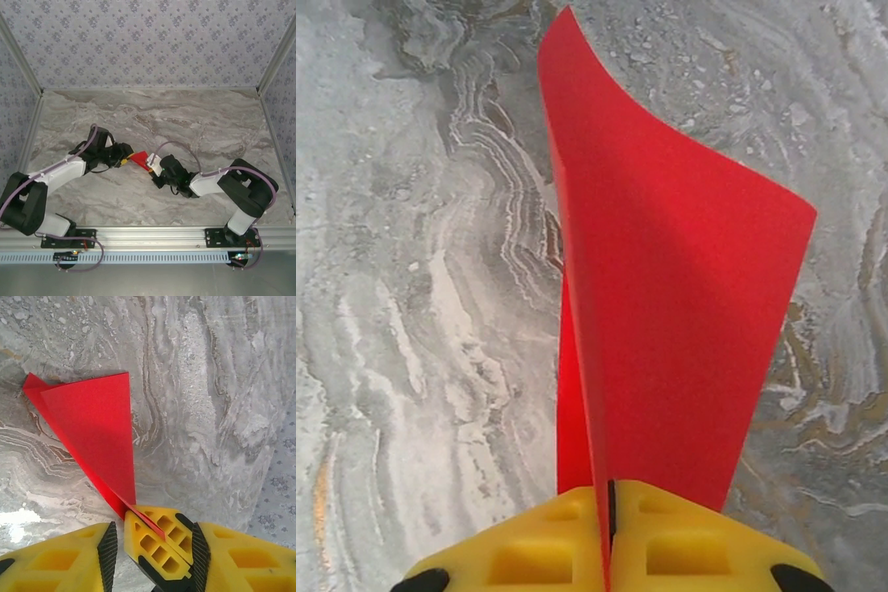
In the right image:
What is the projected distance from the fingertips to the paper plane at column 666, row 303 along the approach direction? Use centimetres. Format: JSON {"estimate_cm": 5.4}
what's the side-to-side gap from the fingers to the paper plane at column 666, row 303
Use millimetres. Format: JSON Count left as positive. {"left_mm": -16}
